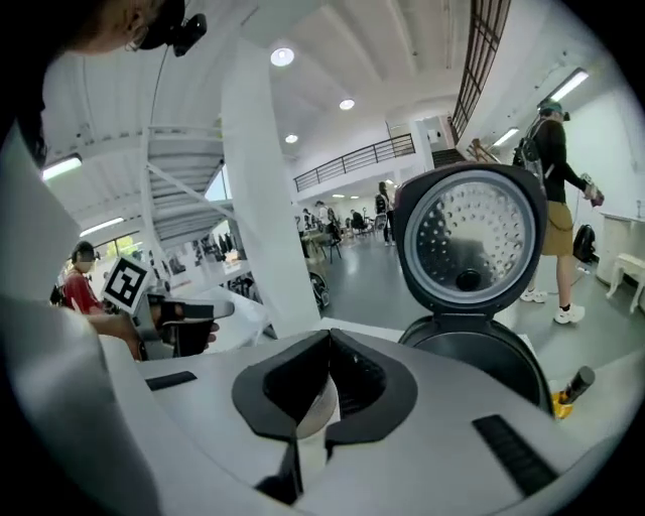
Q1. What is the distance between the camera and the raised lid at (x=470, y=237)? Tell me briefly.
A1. Roughly 0.2m.

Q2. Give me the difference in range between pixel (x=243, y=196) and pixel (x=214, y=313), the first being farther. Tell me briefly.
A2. 0.5m, approximately.

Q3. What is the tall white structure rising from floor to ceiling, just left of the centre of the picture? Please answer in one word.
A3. Pillar

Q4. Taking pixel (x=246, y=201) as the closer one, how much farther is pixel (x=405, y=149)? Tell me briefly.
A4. Roughly 3.7m farther from the camera.

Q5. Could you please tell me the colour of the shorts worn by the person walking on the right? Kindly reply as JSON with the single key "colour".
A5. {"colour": "tan"}

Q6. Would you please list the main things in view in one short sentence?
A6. In view are a gripper, an open dark appliance with a round perforated metal plate, a white pillar, several people, tables, ceiling lights and a railed upper level.

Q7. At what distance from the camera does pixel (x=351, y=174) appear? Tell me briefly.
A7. Estimated at 5.4m.

